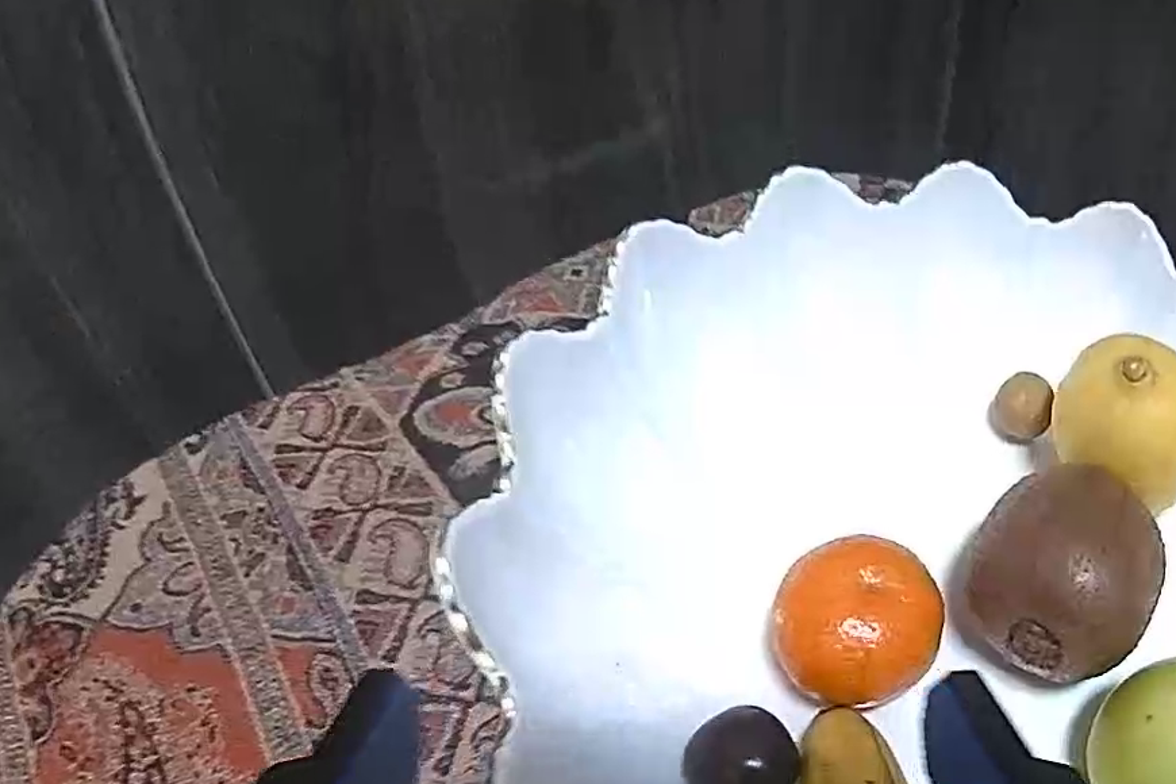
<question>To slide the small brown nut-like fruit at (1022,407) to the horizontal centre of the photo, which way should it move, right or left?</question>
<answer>left</answer>
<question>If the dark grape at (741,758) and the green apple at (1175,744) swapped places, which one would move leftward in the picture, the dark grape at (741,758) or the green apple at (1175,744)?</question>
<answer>the green apple</answer>
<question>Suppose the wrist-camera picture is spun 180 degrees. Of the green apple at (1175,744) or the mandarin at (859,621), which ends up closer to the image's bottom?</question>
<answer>the mandarin</answer>
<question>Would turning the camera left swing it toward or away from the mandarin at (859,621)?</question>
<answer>away from</answer>
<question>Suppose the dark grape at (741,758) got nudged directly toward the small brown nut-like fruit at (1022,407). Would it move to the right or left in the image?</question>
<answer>right</answer>
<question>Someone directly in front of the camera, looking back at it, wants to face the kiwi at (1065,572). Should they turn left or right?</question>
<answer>left</answer>
